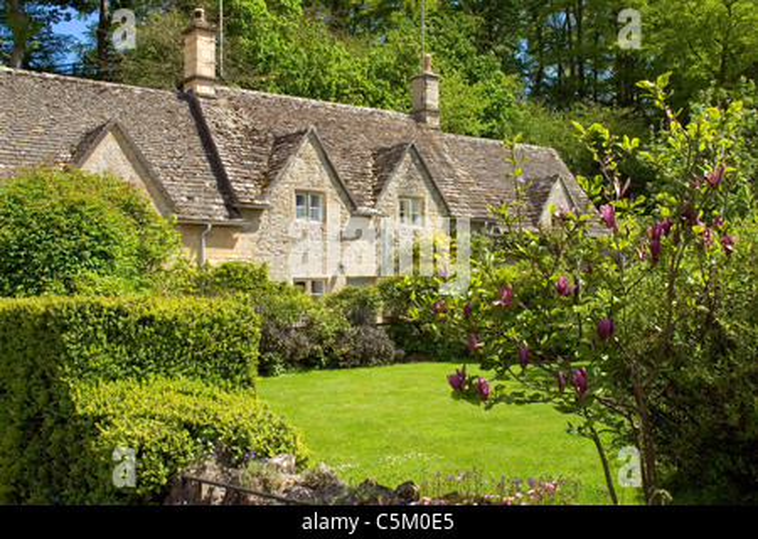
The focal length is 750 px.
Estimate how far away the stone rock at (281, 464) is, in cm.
603.9
